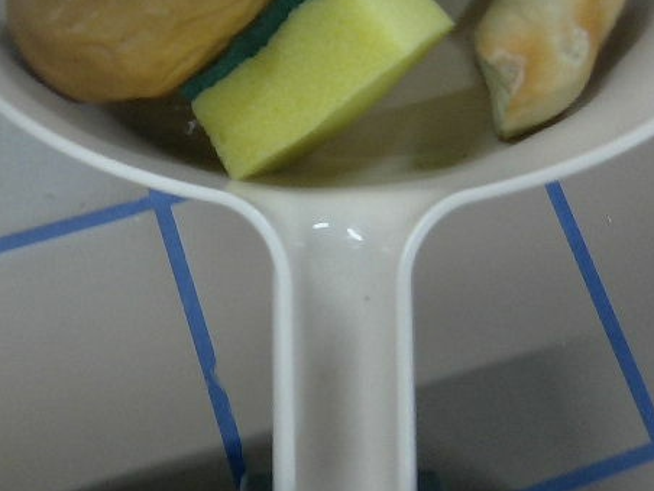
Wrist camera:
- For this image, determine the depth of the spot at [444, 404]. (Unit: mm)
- Approx. 391 millimeters.
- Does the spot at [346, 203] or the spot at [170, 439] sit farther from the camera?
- The spot at [170, 439].
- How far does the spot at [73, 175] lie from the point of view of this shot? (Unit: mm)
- Approx. 411 millimeters.
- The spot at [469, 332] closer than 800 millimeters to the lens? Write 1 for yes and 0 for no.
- 1
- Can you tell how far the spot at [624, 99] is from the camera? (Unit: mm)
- Approx. 195 millimeters.
